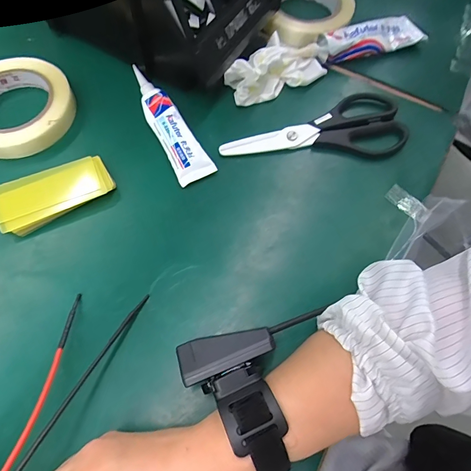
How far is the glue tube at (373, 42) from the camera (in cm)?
41.1
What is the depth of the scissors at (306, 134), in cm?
37.3
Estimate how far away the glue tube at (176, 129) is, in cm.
37.0
